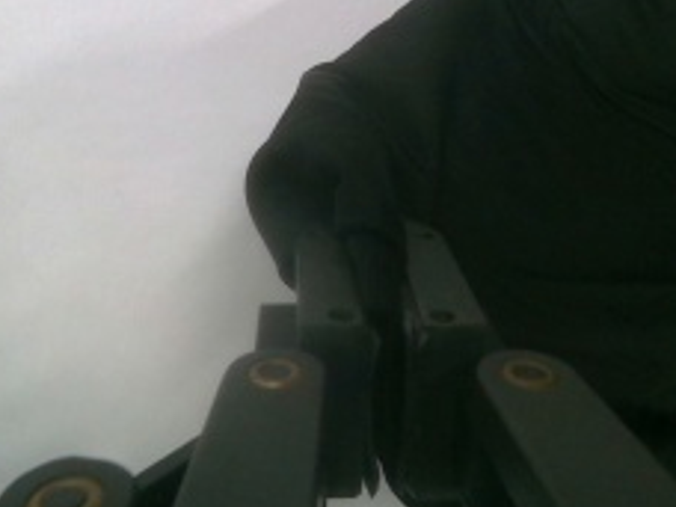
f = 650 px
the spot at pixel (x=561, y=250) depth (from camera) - 16.8 centimeters.
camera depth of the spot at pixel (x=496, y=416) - 6.7 centimeters.
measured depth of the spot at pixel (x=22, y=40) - 14.8 centimeters.
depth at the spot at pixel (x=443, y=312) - 8.3 centimeters.
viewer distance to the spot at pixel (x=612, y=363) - 16.7 centimeters.
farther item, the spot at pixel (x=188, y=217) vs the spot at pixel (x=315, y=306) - The spot at pixel (x=188, y=217).
